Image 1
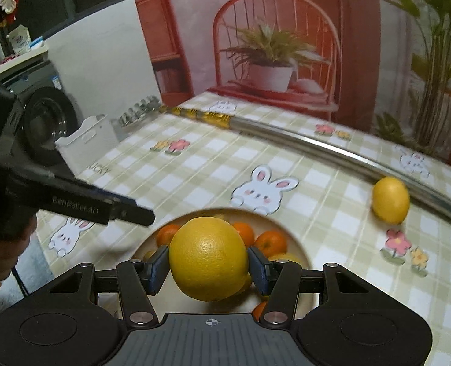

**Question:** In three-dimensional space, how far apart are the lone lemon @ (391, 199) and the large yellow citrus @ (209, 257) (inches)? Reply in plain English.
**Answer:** 10.7 inches

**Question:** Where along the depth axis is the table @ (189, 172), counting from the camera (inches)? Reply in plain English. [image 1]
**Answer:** I'd say 16.2 inches.

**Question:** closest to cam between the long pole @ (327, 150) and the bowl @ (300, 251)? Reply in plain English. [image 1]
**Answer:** The bowl is in front.

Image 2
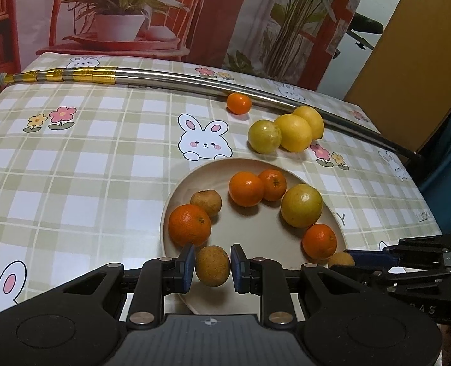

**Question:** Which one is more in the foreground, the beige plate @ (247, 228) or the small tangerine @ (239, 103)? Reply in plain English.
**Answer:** The beige plate, I think.

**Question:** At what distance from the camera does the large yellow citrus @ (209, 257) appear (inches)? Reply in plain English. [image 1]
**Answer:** I'd say 4.5 inches.

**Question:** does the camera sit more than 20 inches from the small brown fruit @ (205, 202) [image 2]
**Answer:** No.

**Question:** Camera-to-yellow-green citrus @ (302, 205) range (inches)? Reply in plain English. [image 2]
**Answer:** Depth: 9.1 inches.

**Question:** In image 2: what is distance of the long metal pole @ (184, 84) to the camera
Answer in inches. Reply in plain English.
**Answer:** About 14.5 inches from the camera.

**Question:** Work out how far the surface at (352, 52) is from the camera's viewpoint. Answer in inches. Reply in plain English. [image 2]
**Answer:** It's roughly 34.4 inches from the lens.

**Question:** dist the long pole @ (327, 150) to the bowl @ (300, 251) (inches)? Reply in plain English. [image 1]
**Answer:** ~8.6 inches

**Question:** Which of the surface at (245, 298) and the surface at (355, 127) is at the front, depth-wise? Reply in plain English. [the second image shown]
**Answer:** It looks like the surface at (245, 298) is nearer.

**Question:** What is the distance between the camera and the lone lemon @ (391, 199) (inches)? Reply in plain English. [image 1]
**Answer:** The camera is 9.9 inches from the lone lemon @ (391, 199).

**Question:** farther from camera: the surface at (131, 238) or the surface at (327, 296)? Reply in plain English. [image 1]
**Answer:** The surface at (131, 238), it's more distant.

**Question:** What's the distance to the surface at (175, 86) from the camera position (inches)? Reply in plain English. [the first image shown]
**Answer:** 38.3 inches, roughly.

